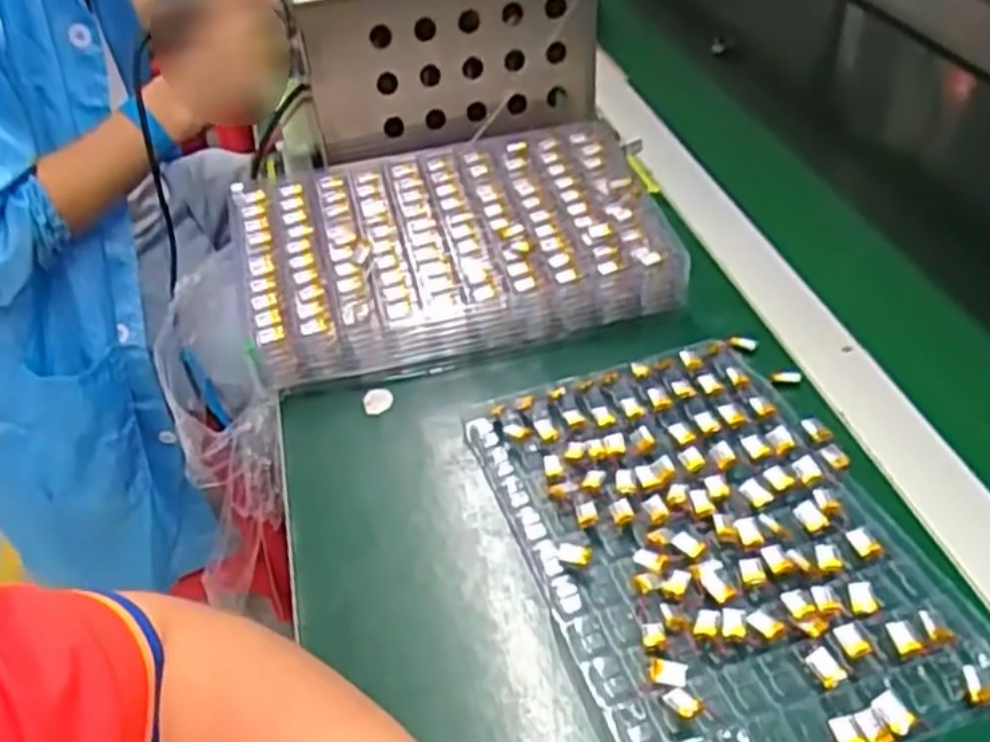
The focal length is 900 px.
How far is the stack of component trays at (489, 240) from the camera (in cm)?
59.1
